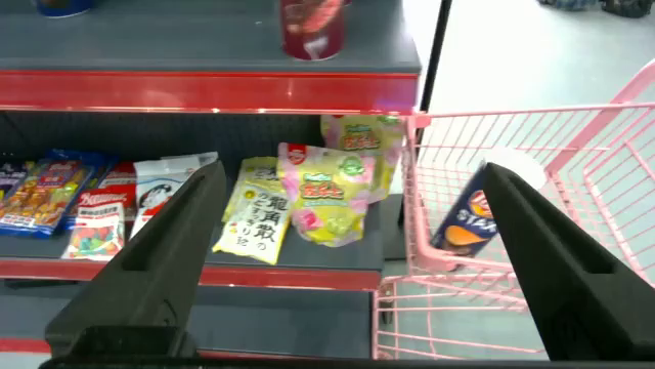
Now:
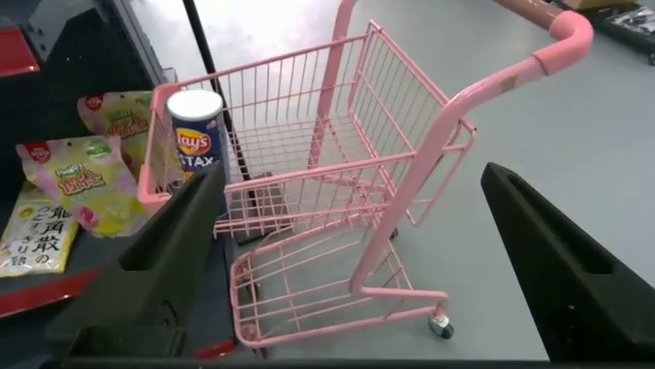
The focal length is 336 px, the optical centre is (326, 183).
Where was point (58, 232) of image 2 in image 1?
[275, 223]
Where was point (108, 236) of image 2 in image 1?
[315, 241]
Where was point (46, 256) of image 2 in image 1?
[264, 245]
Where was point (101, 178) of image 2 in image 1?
[341, 193]
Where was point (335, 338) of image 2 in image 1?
out of view
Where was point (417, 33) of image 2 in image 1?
[602, 73]
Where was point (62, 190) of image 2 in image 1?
[301, 192]
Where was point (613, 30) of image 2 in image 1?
out of view
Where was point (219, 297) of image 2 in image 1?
[361, 314]
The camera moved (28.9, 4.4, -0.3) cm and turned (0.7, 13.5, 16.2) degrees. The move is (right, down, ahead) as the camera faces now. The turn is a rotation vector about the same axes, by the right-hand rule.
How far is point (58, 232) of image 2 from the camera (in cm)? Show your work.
Match in image 1: (275, 223)
Lens distortion: small
Without the rotation = (275, 223) rotated by (-0.7, -13.5, -16.2) degrees = (205, 255)
Disparity in x = 205 - 58 = 147 px
Pixels from centre = 205 - 326 = -121 px
Depth = (focal length * move right - pixels from centre * move ahead) / disparity = (336 * 28.9 - (-121) * (-0.3)) / 147 = (9710.4 - 36.3) / 147 = 9674.1 / 147 = 65.8 cm
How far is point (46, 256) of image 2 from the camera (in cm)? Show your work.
Match in image 1: (264, 245)
Lens distortion: small
Without the rotation = (264, 245) rotated by (-0.7, -13.5, -16.2) degrees = (200, 281)
Disparity in x = 200 - 46 = 154 px
Pixels from centre = 200 - 326 = -126 px
Depth = (focal length * move right - pixels from centre * move ahead) / disparity = (336 * 28.9 - (-126) * (-0.3)) / 154 = (9710.4 - 37.8) / 154 = 9672.6 / 154 = 62.8 cm
